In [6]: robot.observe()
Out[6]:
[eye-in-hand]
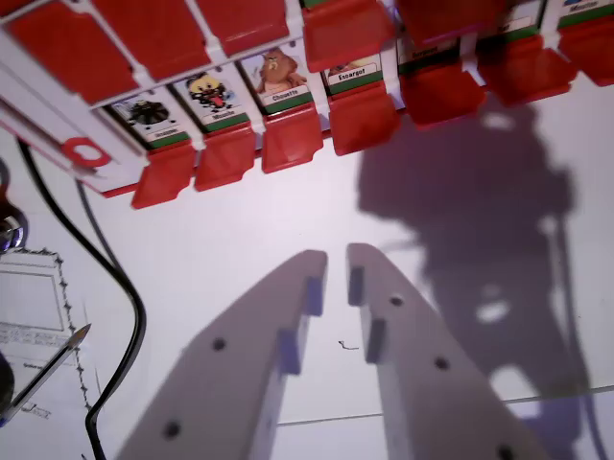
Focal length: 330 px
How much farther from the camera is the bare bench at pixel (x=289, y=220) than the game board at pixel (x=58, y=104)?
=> 47mm.
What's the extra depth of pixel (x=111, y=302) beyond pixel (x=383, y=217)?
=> 40mm.
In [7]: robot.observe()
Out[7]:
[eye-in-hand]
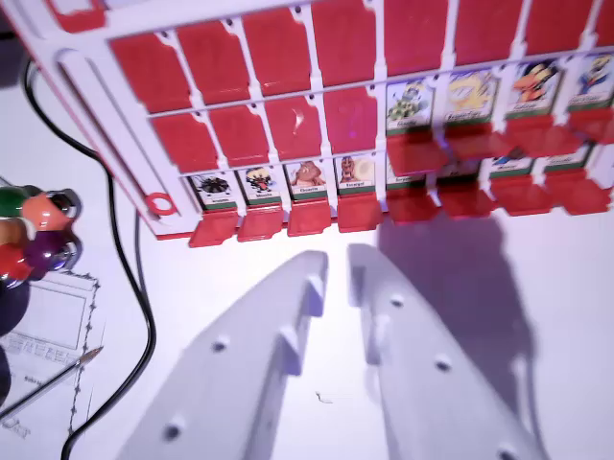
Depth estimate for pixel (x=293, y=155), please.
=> 195mm.
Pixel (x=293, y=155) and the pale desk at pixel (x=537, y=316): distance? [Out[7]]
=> 188mm.
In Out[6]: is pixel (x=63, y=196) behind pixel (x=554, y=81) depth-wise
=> Yep.
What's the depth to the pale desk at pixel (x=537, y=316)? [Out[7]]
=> 216mm.
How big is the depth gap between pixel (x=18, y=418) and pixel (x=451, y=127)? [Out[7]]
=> 77mm.
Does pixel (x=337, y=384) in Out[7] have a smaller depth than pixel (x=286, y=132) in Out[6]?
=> Nope.
